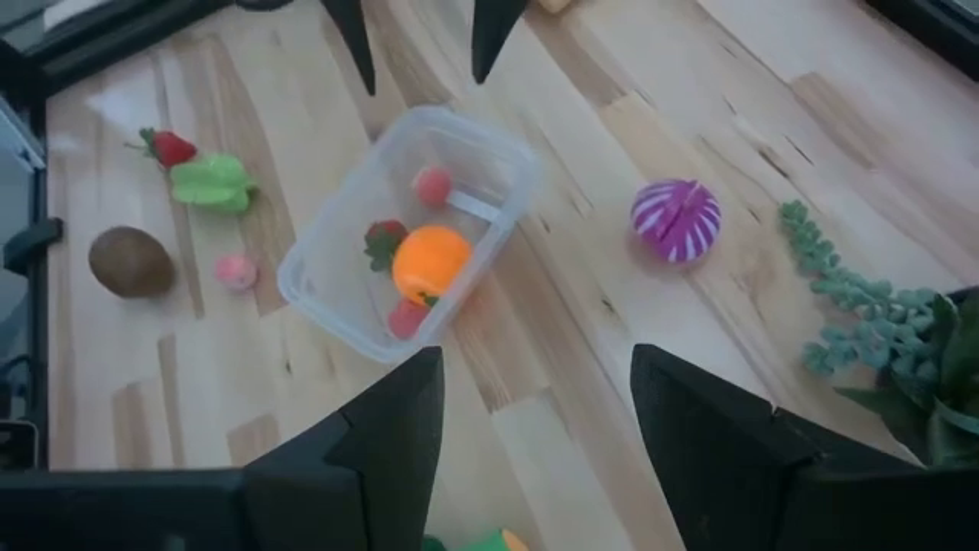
### In this image, is the purple striped ball narrower than 2 cm?
nope

### Who's closer to the camera, the strawberry near column 386, row 234 or the purple striped ball?
purple striped ball

